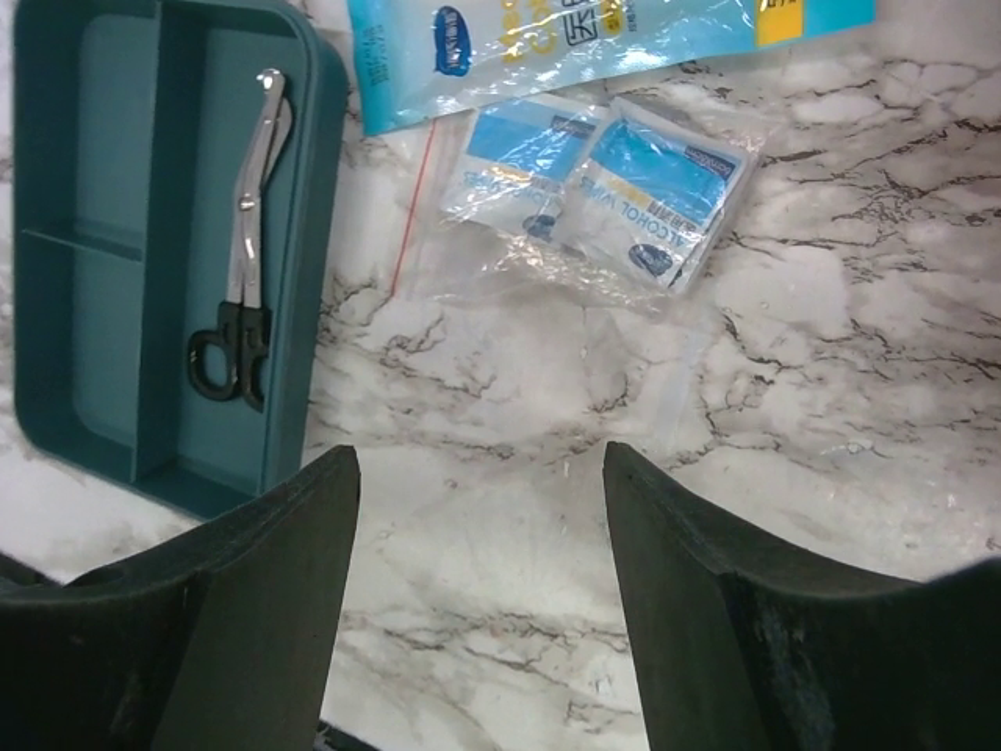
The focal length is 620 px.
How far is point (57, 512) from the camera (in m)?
0.35
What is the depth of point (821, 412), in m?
0.21
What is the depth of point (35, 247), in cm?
28.6
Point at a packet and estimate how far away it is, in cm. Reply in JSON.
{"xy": [523, 149], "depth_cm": 21.8}
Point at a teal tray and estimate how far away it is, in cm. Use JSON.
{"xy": [136, 93], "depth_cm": 27.6}
